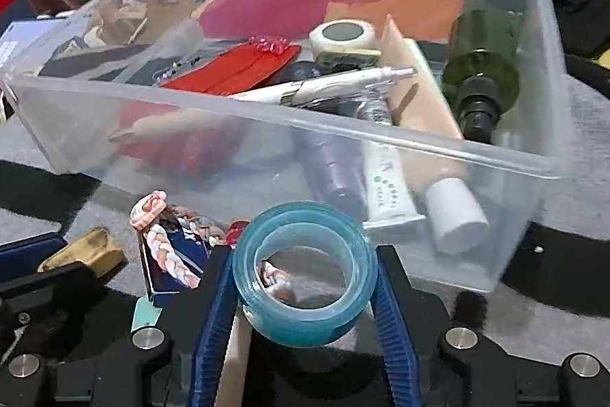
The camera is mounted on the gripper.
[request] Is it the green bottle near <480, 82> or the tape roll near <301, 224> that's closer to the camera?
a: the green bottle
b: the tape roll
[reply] b: the tape roll
